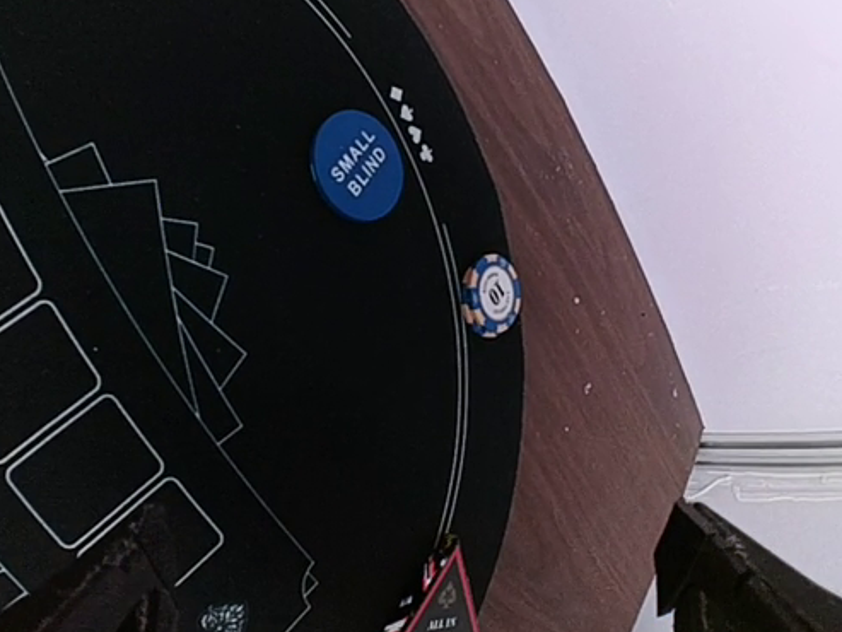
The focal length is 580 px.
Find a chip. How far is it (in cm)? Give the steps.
Pixel: (491, 286)
Endpoints: (492, 255), (492, 337)
Apparent span = 337 - 255 = 82 px
Physical span ≈ 4.2 cm
Depth = focal length × physical span / apparent span = 580 × 4.2 / 82 = 29.7 cm
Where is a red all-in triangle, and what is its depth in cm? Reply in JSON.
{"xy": [444, 624], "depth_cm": 23.1}
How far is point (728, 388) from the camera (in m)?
0.49
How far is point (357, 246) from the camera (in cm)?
24.3
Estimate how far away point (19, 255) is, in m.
0.15
